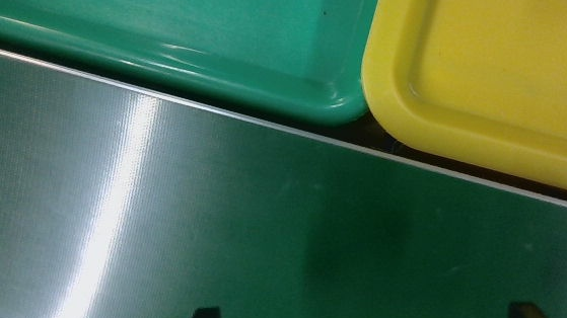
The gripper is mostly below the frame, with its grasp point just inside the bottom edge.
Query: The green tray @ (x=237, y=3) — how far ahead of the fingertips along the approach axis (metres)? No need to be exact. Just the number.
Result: 0.10
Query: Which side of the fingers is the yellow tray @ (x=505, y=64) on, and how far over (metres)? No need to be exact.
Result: right: 0.08
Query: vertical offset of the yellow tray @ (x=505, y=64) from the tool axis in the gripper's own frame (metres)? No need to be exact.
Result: up: 0.09
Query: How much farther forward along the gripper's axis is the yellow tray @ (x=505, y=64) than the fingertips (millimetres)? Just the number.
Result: 87
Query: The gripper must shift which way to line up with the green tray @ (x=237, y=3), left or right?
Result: left
